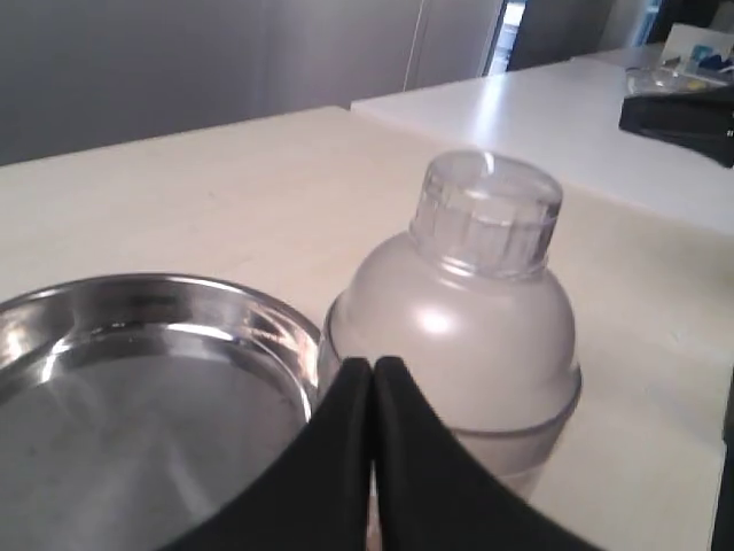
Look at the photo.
<question>Quick one: depth of pixel <111, 238>? Use mm.</question>
<answer>506</answer>
<question>How far do you reckon pixel <148, 490> is from pixel <131, 458>? Use mm.</question>
<answer>24</answer>
<question>Tell me how far into the scene pixel <148, 490> sits, measured from the camera. Use mm.</question>
<answer>295</answer>
<question>distance from camera to pixel <131, 458>? Use mm.</question>
<answer>310</answer>
<question>Tell me the distance from the viewpoint to pixel <689, 356>. Use mm.</question>
<answer>482</answer>
<question>I want to know how far pixel <149, 526> is from the camera. Use mm.</question>
<answer>278</answer>
<question>Is pixel <328, 200> nearer to the point the photo was taken from than pixel <418, 524>?</question>
<answer>No.</answer>
<question>Estimate the real-world distance between pixel <328, 200> and pixel <689, 356>. Use mm.</question>
<answer>389</answer>
